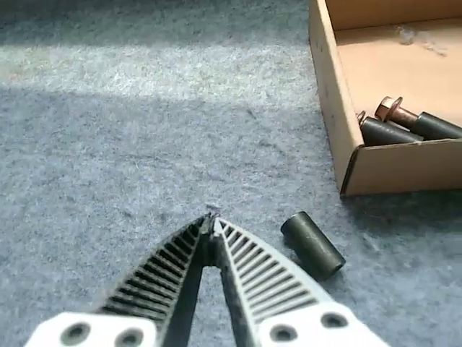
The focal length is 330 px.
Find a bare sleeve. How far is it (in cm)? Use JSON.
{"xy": [312, 244], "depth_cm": 16.8}
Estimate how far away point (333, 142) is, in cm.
20.0
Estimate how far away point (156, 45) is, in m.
0.298
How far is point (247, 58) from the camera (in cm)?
27.0
